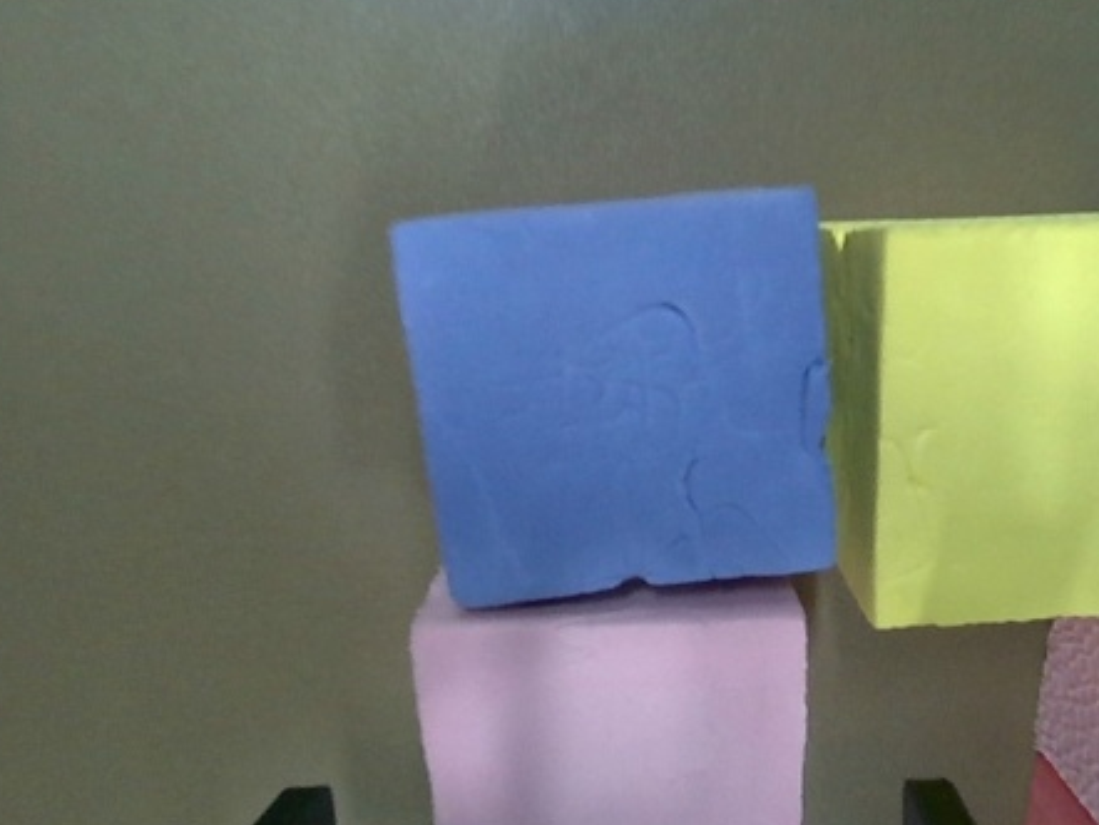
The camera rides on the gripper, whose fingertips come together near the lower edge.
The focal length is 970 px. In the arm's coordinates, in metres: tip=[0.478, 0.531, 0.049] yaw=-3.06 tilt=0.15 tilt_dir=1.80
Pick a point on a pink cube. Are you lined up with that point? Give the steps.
Pink cube: pixel (615, 759)
Going straight down, the gripper lands at: (620, 793)
Gap right in the image ≈ -0.001 m
Gap up in the image ≈ 0.014 m
Image right, in the arm's axes = (cos(yaw), sin(yaw)) = (cos(-3.06), sin(-3.06)) = (-0.997, -0.082)
Image up, in the arm's axes = (-sin(yaw), cos(yaw)) = (0.082, -0.997)
Move = gap right * image right + gap up * image up = -0.001 * (-0.997, -0.082) + 0.014 * (0.082, -0.997) = (0.002, -0.014) m
Target = tip + move = (0.478, 0.531) + (0.002, -0.014) = (0.480, 0.517) m
Length of the move = sqrt(0.002^2 + (-0.014)^2) = 0.014 m
Lined up (within 0.02 m)? 0.014 < 0.02, so yes
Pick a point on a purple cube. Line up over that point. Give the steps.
Purple cube: pixel (607, 393)
Going straight down, the gripper lands at: (620, 793)
Gap right in the image ≈ 0.000 m
Gap up in the image ≈ 0.071 m
Image right, in the arm's axes = (cos(yaw), sin(yaw)) = (cos(-3.06), sin(-3.06)) = (-0.997, -0.082)
Image up, in the arm's axes = (-sin(yaw), cos(yaw)) = (0.082, -0.997)
Move = gap right * image right + gap up * image up = 0.000 * (-0.997, -0.082) + 0.071 * (0.082, -0.997) = (0.006, -0.071) m
Target = tip + move = (0.478, 0.531) + (0.006, -0.071) = (0.484, 0.460) m
Length of the move = sqrt(0.006^2 + (-0.071)^2) = 0.071 m
Lined up before moving (within 0.02 m)? 0.071 >= 0.02, so no
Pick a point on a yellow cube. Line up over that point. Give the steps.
Yellow cube: pixel (1048, 413)
Going straight down, the gripper lands at: (620, 793)
Gap right in the image ≈ 0.065 m
Gap up in the image ≈ 0.067 m
Image right, in the arm's axes = (cos(yaw), sin(yaw)) = (cos(-3.06), sin(-3.06)) = (-0.997, -0.082)
Image up, in the arm's axes = (-sin(yaw), cos(yaw)) = (0.082, -0.997)
Move = gap right * image right + gap up * image up = 0.065 * (-0.997, -0.082) + 0.067 * (0.082, -0.997) = (-0.059, -0.072) m
Target = tip + move = (0.478, 0.531) + (-0.059, -0.072) = (0.419, 0.459) m
Length of the move = sqrt((-0.059)^2 + (-0.072)^2) = 0.093 m
Lined up before moving (within 0.02 m)? 0.093 >= 0.02, so no
